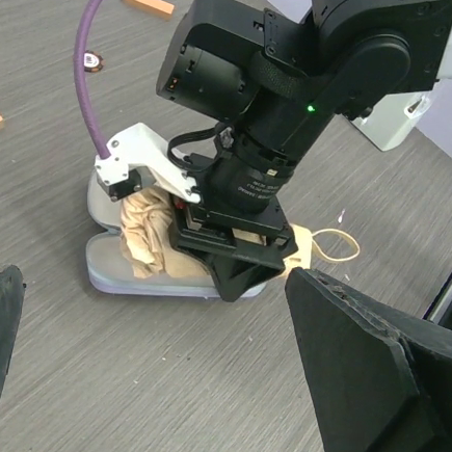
Question: Which half of the picture would contain the part of the lavender-grey case near (141, 285), left or right, after a flip that keeps the top and bottom edges where they are?
Answer: Right

Question: With col = 1 - int(2 * x / width), which index would the umbrella near (148, 233) get, column 0 or column 1?
Answer: Column 1

